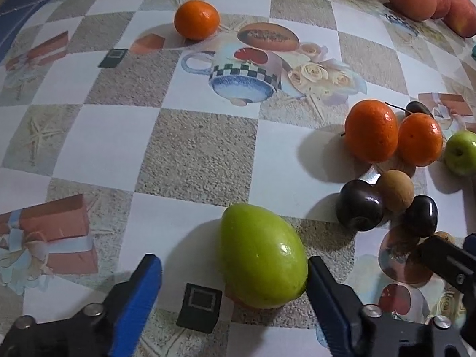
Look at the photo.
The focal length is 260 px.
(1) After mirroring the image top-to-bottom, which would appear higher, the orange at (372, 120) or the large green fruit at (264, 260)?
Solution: the large green fruit
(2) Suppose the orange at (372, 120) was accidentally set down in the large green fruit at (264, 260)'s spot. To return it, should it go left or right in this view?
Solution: right
